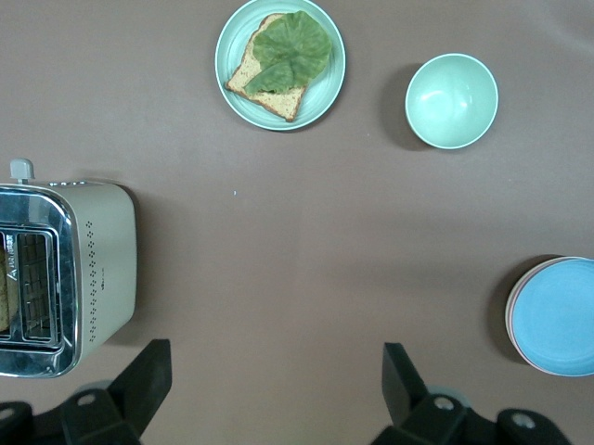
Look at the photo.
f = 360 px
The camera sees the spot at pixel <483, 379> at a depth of 0.637 m.
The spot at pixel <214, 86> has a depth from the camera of 0.571 m.
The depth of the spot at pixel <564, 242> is 0.602 m.
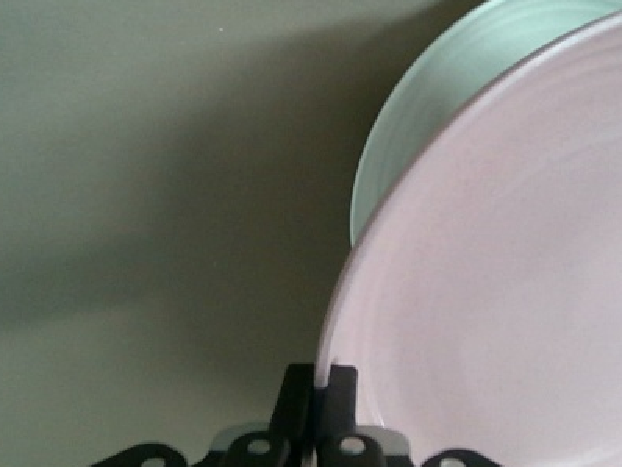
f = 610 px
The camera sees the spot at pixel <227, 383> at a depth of 0.294 m.
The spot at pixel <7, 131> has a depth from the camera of 0.224 m.
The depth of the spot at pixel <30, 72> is 0.216 m.
